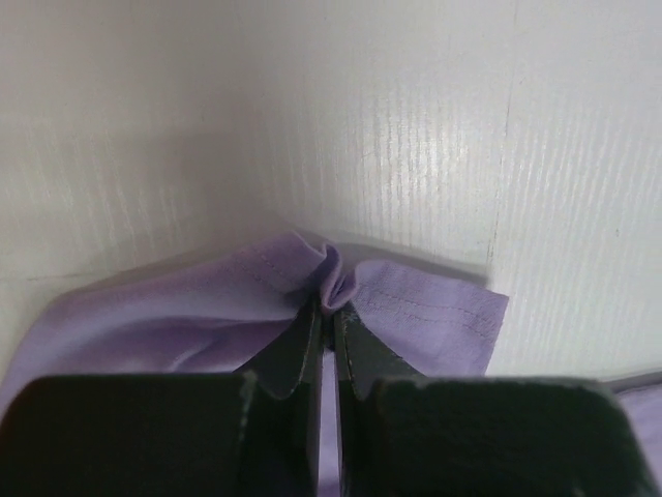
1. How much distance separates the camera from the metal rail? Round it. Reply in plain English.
I'd need a view that shows the metal rail, and this one doesn't.
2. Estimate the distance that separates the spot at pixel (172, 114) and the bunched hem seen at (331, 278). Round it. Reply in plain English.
Straight-line distance, the spot at pixel (172, 114) to the bunched hem seen at (331, 278): 3 inches.
